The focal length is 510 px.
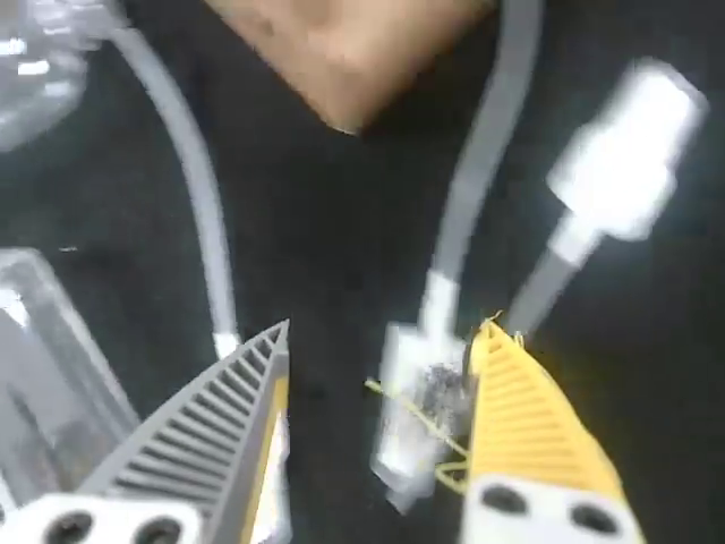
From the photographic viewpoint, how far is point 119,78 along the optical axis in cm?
20.4

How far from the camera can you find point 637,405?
17.3 cm

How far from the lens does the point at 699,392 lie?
171 millimetres

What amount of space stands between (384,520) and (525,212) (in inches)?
4.66

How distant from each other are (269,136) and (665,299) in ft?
0.504

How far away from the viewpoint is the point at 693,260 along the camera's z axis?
0.576 feet

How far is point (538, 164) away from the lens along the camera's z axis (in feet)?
0.614

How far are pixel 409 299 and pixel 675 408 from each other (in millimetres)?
96

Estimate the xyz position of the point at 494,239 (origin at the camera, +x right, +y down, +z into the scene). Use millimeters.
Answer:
(48, -13, 185)

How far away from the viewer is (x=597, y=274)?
0.590 feet

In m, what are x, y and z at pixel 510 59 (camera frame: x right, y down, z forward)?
(0.056, -0.081, 0.194)

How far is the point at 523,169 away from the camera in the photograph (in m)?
0.188

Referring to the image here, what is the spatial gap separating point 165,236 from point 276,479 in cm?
9.7

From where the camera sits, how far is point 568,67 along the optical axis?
7.53 inches

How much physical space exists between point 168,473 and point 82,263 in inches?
5.48

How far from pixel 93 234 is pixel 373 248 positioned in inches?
4.21

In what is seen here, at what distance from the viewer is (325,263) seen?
7.37 inches

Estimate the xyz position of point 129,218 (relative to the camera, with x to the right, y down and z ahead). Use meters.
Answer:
(-0.088, -0.022, 0.195)
